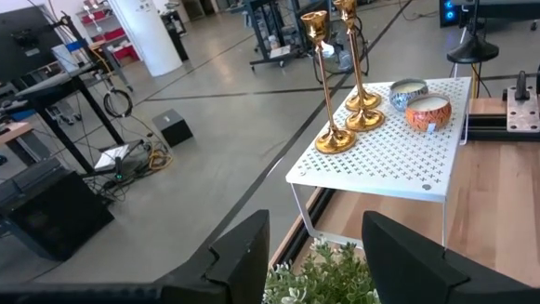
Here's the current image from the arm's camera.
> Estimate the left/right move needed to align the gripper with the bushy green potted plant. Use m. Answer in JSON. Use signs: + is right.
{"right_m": 0.016}
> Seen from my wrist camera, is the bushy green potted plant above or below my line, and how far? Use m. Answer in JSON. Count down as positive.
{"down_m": 0.137}
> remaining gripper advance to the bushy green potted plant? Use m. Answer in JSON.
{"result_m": 0.106}
